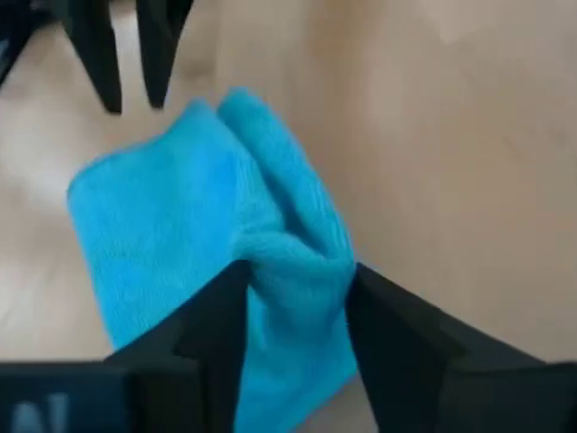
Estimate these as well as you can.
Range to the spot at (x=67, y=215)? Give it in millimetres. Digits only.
225
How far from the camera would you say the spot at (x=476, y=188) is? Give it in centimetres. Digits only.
16.1
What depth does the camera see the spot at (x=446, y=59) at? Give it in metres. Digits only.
0.209
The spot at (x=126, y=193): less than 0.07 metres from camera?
Nope.
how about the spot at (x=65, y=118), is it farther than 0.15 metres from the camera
Yep.
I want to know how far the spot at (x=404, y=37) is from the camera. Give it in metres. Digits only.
0.229
